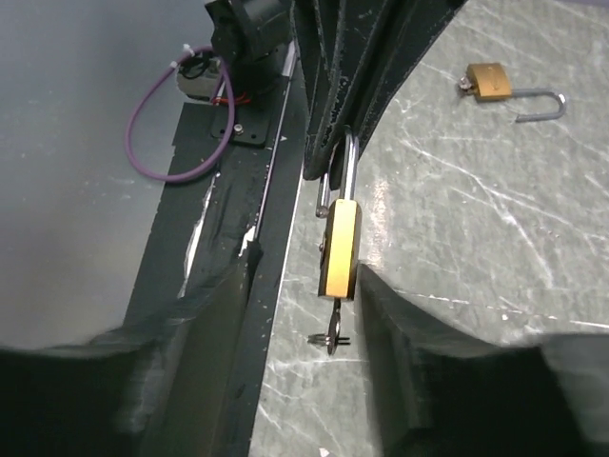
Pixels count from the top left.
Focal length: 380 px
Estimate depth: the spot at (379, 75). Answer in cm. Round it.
About 13 cm from the camera.
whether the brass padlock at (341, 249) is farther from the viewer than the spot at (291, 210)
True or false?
False
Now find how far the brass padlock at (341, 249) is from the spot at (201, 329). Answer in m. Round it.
approx 0.05 m
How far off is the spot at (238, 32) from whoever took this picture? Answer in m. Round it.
It's about 0.38 m away.
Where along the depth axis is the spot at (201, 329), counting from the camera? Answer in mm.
Maybe 90 mm.
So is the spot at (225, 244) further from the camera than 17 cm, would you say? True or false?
True
